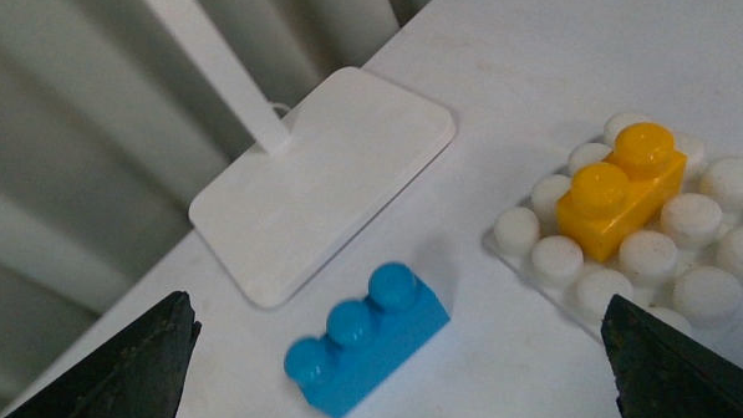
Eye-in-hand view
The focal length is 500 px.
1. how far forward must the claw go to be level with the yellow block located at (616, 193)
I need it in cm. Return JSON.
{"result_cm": 14.4}
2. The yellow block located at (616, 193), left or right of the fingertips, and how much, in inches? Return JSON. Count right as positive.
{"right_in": 5.0}
